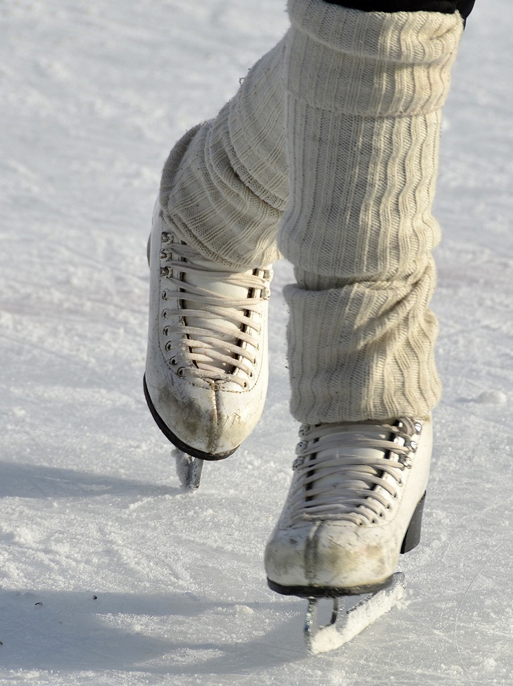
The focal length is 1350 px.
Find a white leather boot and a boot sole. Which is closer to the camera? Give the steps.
White leather boot: at (204, 347), depth ≈ 115.7 cm
Boot sole: at (364, 588), depth ≈ 93.2 cm
Depths: 93.2 < 115.7
Closer to the camera: boot sole
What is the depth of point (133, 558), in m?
1.060
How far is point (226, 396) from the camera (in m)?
1.133
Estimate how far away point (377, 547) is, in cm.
94.1
